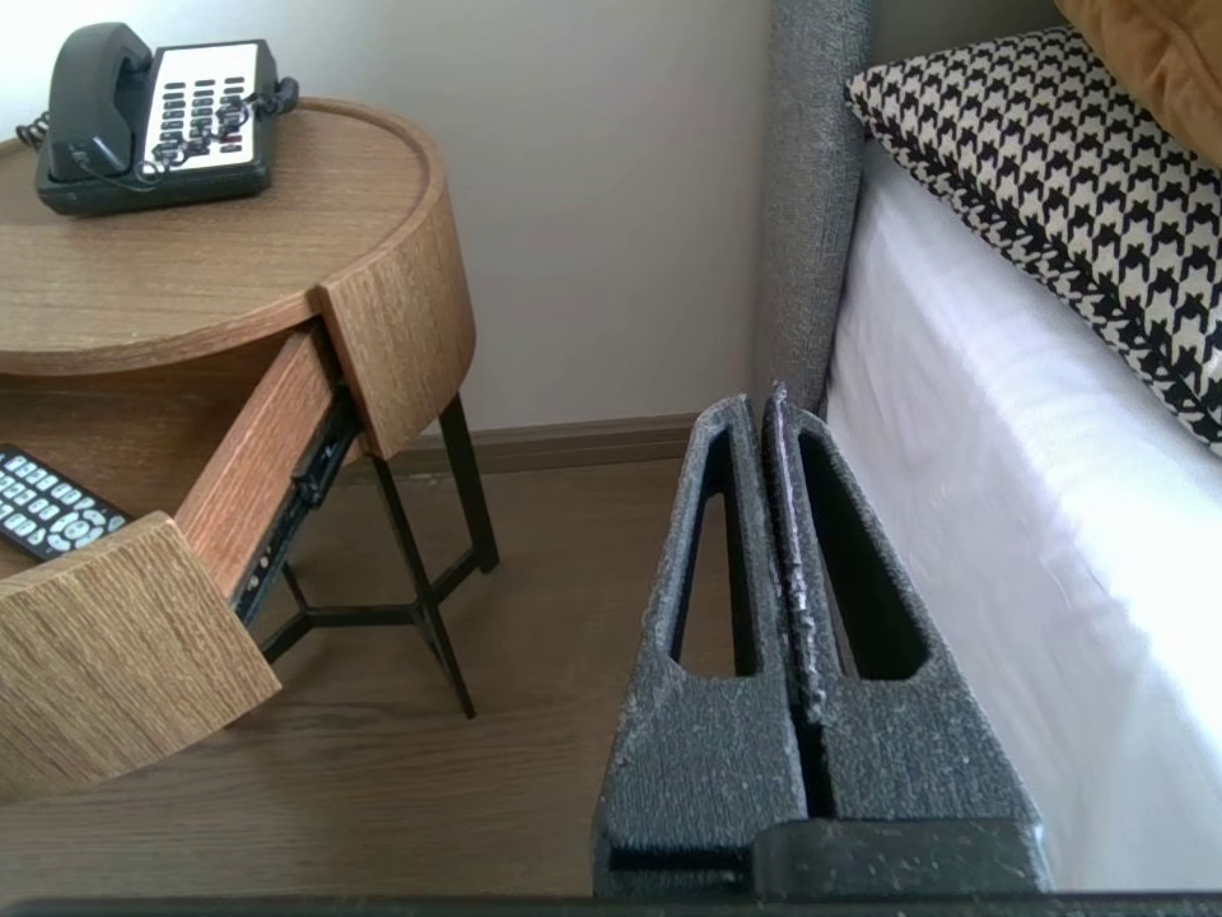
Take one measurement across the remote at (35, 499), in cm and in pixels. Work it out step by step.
True size ≈ 5.1 cm
Opposite edges: (10, 541), (53, 470)
Size in pixels = √((53 − 10)² + (541 − 470)²) = 83 px
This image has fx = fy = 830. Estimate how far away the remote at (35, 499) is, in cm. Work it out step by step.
Depth = focal length × true size / size in pixels = 830 × 5.1 / 83 = 51.0 cm
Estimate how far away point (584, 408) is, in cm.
123.7
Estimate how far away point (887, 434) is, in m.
0.677
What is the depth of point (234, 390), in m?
0.607
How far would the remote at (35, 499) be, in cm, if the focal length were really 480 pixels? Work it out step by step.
Depth = focal length × true size / size in pixels = 480 × 5.1 / 83 = 29.5 cm
